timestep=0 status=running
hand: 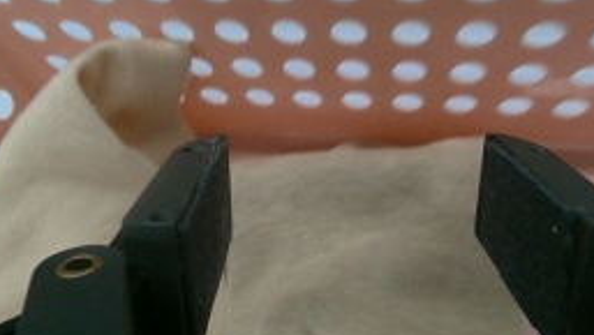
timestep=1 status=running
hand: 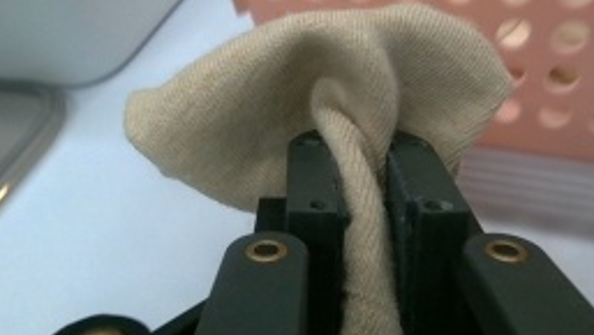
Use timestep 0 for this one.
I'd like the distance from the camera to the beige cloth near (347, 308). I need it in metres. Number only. 0.120
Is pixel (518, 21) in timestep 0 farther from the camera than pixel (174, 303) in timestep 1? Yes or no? No.
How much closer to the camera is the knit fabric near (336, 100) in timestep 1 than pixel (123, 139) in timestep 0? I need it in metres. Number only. 0.036
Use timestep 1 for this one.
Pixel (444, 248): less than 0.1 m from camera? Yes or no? Yes.
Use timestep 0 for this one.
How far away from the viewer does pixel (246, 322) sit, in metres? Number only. 0.128
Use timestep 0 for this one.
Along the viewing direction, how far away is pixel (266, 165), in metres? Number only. 0.141
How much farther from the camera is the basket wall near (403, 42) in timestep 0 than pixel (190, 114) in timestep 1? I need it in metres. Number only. 0.028
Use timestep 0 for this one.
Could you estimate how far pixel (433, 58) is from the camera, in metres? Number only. 0.125
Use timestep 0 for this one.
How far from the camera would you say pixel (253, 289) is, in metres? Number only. 0.131
